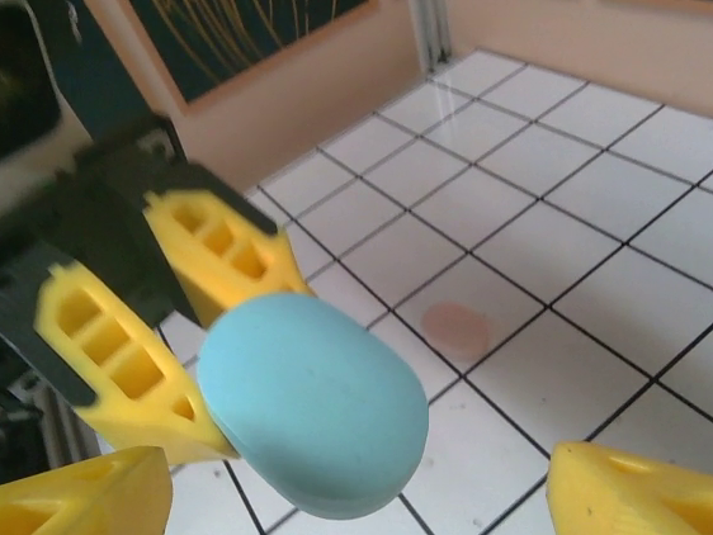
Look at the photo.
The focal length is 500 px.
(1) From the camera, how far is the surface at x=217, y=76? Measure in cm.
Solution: 66.6 cm
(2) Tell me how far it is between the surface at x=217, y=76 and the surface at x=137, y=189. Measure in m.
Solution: 0.565 m
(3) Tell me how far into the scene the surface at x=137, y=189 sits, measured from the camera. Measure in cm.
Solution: 16.1 cm
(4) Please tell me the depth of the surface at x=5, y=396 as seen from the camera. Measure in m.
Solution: 0.158 m
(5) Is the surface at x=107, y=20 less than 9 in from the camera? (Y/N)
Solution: N
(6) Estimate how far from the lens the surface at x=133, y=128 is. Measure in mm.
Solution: 180 mm
